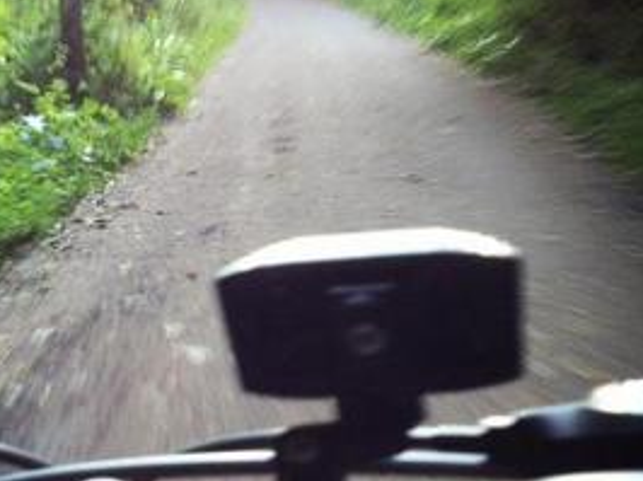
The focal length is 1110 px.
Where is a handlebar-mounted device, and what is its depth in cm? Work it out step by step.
Location: (368, 342)
Edges: (252, 392), (513, 247)
Size in the image = sqrt((513 - 252)**2 + (392 - 247)**2) = 299 px
True size ~ 7.7 cm
Distance from the camera = focal length * true size / size in the image = 1110 * 7.7 / 299 = 28.6 cm
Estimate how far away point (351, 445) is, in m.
0.31
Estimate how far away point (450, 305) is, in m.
0.28
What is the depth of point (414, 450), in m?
0.33
